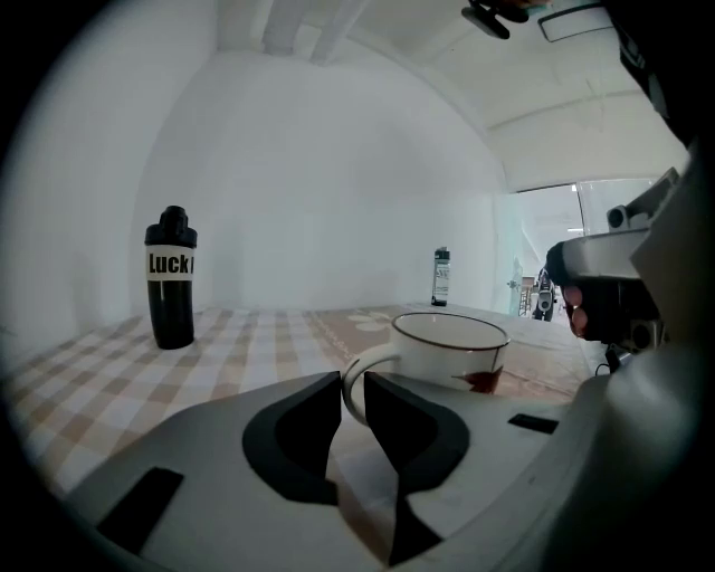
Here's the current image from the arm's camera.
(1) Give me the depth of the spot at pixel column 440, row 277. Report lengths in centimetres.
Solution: 68.3 cm.
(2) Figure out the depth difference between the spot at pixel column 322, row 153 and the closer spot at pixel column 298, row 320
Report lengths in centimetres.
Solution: 7.8 cm.
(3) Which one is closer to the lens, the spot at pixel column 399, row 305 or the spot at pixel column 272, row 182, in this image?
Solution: The spot at pixel column 272, row 182.
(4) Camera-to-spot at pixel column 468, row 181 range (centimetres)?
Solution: 88.5 cm.
